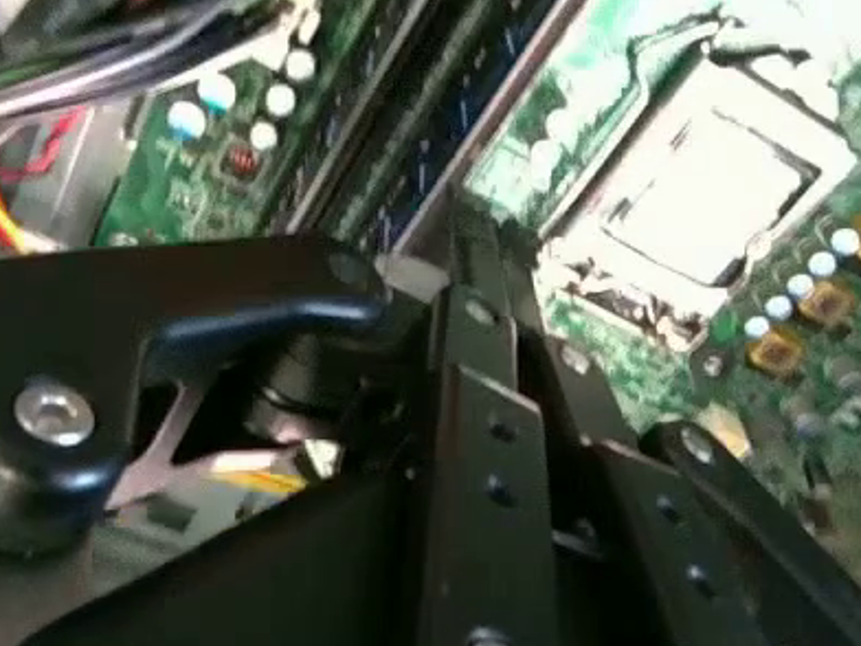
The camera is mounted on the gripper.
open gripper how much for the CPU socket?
Approx. 64 mm
